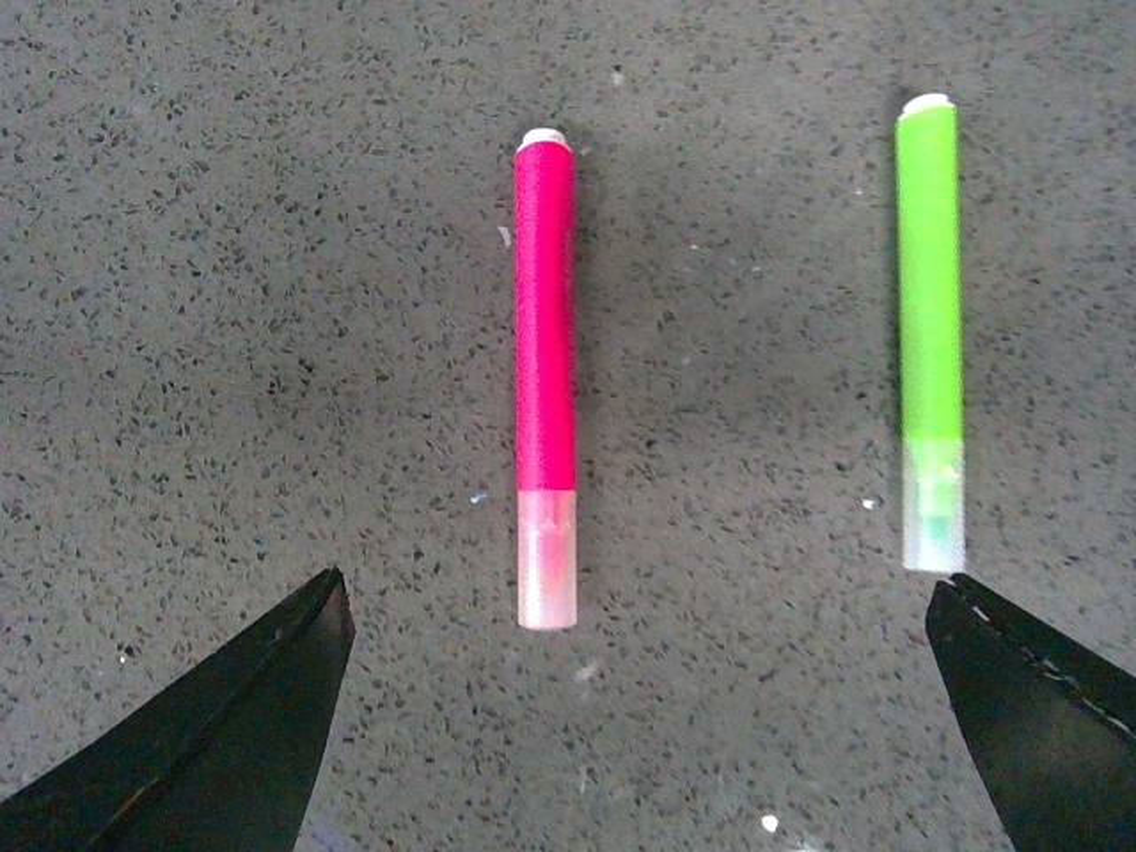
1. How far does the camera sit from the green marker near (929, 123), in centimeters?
18.9cm.
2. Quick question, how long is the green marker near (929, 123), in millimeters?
128mm.
